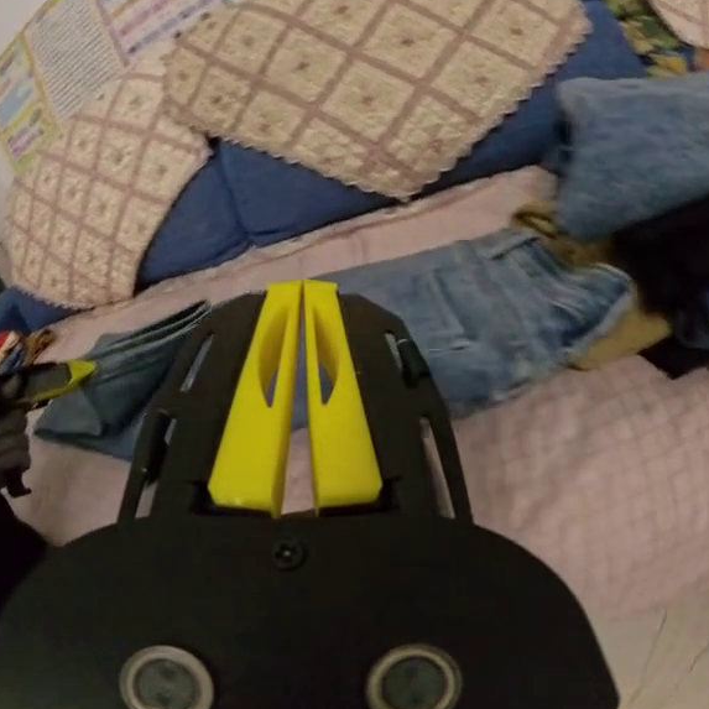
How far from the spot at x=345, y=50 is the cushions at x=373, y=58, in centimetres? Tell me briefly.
Best guess: 6.5 centimetres.
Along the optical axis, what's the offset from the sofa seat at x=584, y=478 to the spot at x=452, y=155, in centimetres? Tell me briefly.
37.2 centimetres farther.
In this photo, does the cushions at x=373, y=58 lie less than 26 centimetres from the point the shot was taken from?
no
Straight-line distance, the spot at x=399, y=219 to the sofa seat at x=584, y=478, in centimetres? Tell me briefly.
About 55.4 centimetres apart.
